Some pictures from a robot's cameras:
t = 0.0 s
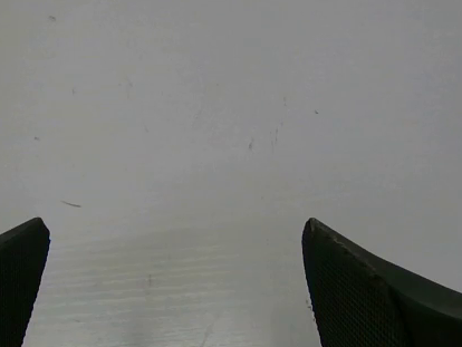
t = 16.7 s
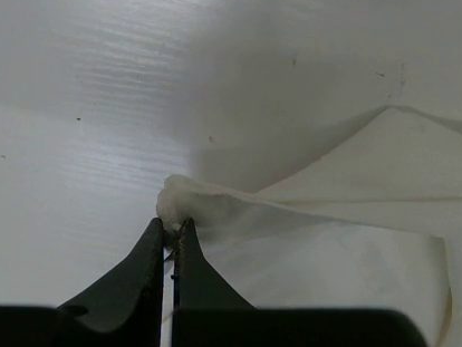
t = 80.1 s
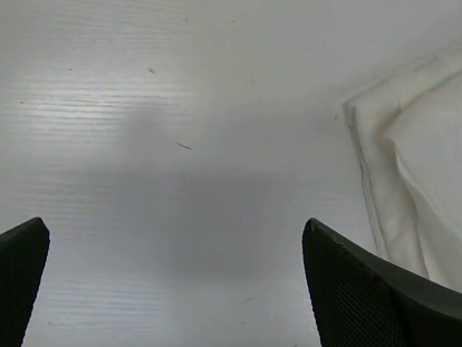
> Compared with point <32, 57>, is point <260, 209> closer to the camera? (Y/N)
N
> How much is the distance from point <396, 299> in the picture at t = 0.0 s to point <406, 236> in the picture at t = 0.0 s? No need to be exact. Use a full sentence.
The vector from point <396, 299> in the picture at t = 0.0 s to point <406, 236> in the picture at t = 0.0 s has a length of 17 cm.
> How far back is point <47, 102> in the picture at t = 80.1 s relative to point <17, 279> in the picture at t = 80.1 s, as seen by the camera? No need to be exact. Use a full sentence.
The range offset of point <47, 102> in the picture at t = 80.1 s beyond point <17, 279> in the picture at t = 80.1 s is 17 cm.
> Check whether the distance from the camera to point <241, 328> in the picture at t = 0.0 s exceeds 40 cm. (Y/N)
N
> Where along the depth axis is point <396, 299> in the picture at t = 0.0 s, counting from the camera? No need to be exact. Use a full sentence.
Measured from the camera, point <396, 299> in the picture at t = 0.0 s is 8 cm away.
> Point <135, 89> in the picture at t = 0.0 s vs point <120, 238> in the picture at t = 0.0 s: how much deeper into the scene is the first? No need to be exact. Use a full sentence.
Compared with point <120, 238> in the picture at t = 0.0 s, point <135, 89> in the picture at t = 0.0 s is farther from the lens by 5 cm.
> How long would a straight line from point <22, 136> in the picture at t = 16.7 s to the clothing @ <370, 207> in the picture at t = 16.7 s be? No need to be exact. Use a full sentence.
A string stretched from point <22, 136> in the picture at t = 16.7 s to the clothing @ <370, 207> in the picture at t = 16.7 s would measure 15 cm.
